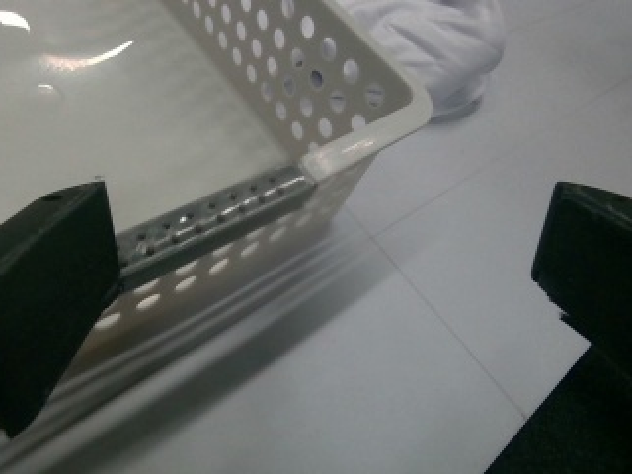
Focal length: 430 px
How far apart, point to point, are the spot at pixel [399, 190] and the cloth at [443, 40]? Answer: The spot at pixel [399, 190] and the cloth at [443, 40] sit about 10.0 cm from each other.
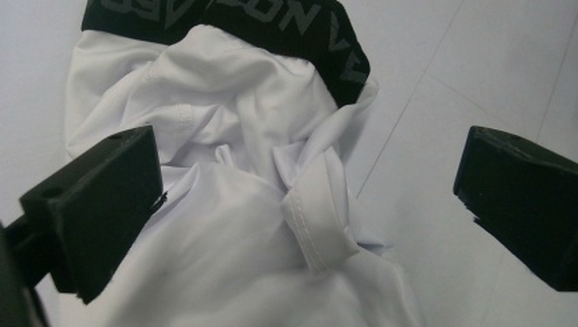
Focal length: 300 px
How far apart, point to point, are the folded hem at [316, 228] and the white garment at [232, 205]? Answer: The folded hem at [316, 228] and the white garment at [232, 205] sit about 3.7 cm from each other.
